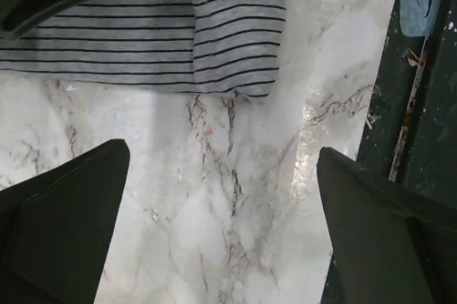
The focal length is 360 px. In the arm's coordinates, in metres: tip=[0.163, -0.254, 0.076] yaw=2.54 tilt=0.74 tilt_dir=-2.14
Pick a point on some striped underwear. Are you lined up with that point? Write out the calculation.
Striped underwear: pixel (119, 44)
Where the gripper would land if it went straight down: (223, 128)
Offset right in the image ≈ -0.056 m
Offset up in the image ≈ 0.049 m
Image right, in the arm's axes = (cos(yaw), sin(yaw)) = (cos(2.54), sin(2.54)) = (-0.824, 0.566)
Image up, in the arm's axes = (-sin(yaw), cos(yaw)) = (-0.566, -0.824)
Move = offset right · image right + offset up · image up = -0.056 · (-0.824, 0.566) + 0.049 · (-0.566, -0.824) = (0.018, -0.072) m
Target = tip + move = (0.163, -0.254) + (0.018, -0.072) = (0.181, -0.326) m
Distance to move = √(0.018² + (-0.072)²) = 0.074 m
Lined up (within 0.02 m)? 0.074 ≥ 0.02, so no
